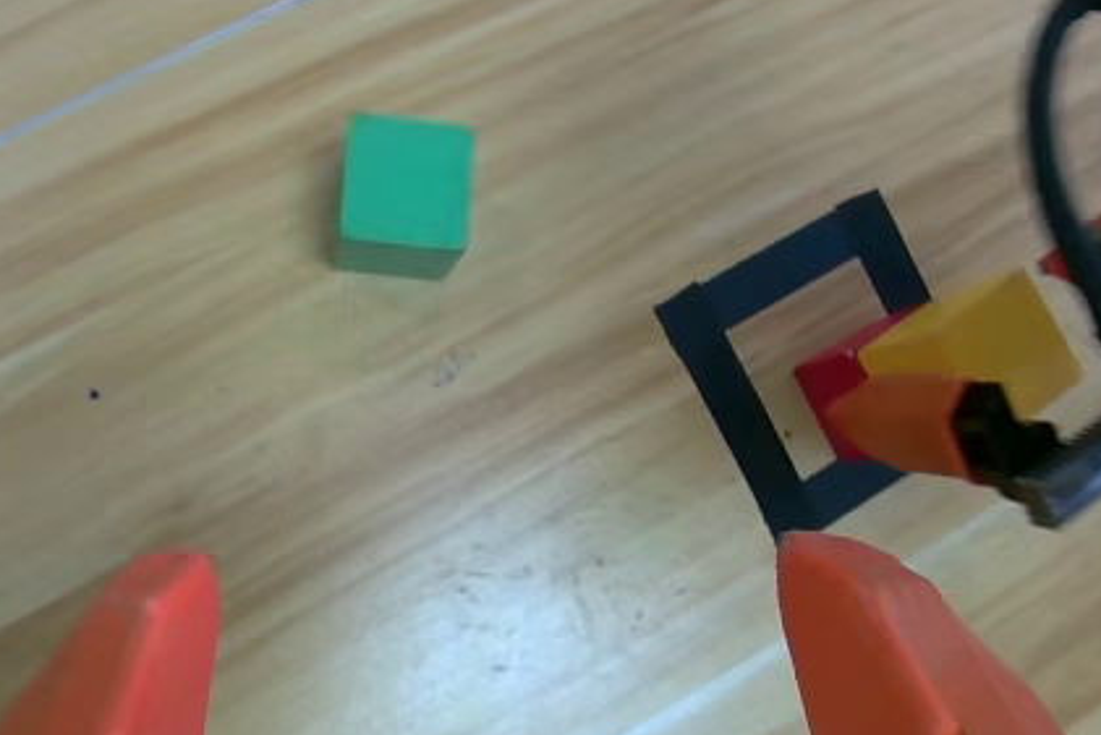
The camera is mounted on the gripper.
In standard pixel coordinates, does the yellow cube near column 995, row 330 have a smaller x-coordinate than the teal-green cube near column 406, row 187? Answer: No
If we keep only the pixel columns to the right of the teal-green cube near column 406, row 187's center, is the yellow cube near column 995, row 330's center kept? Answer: Yes
